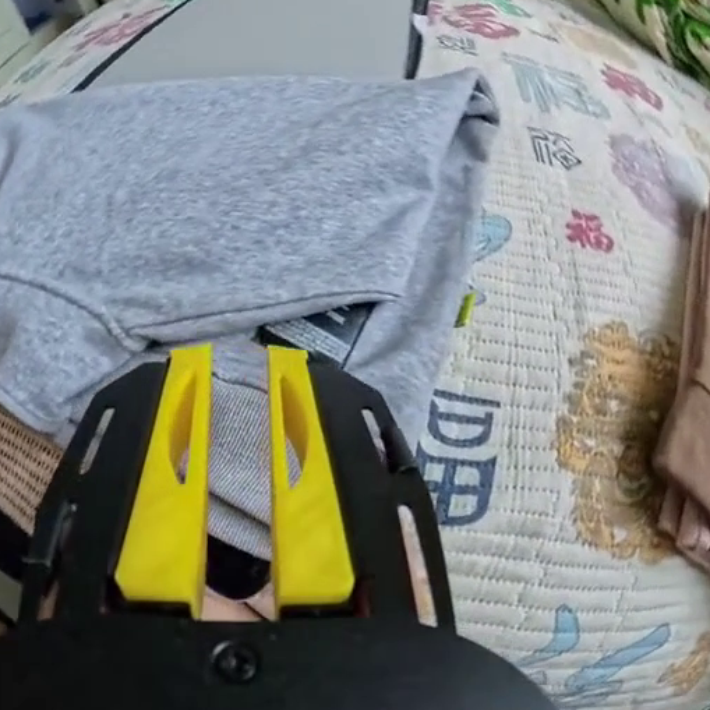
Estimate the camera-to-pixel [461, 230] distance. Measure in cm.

38.0 cm.

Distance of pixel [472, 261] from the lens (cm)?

36.8 cm.

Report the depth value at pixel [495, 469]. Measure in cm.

29.2 cm.

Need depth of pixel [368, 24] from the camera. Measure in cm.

60.5 cm.

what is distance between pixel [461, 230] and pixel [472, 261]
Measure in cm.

3.6 cm.

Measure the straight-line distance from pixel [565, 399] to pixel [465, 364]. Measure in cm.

9.6 cm.

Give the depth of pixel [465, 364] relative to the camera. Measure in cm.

32.8 cm.

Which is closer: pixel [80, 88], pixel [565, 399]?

Pixel [565, 399].

